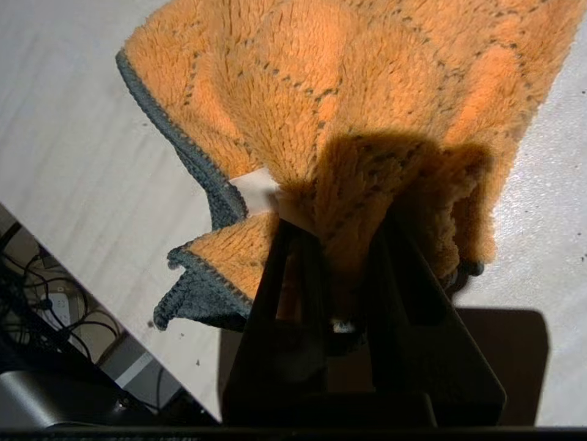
In terms of distance from the camera, by what margin does the spot at (x=509, y=359) exceed the spot at (x=291, y=64)? 3.1 centimetres
At what distance from the camera does the spot at (x=195, y=249) appear? 12.1 centimetres
between the cloth located at (x=345, y=91) and the spot at (x=524, y=173) which is further from camera the spot at (x=524, y=173)
Estimate the camera's range to the spot at (x=318, y=187). 10.7 centimetres
I need the actual distance from the cloth located at (x=345, y=91) to the spot at (x=291, y=64), not the on-screen one. 1.7 centimetres
Can you estimate how far the spot at (x=509, y=359) is from the spot at (x=210, y=320)? 10.8 centimetres
The spot at (x=210, y=320) is how far from the camera? 13.0 centimetres
Checking: how far is the spot at (x=269, y=244) from my camera right now? 11.7 centimetres
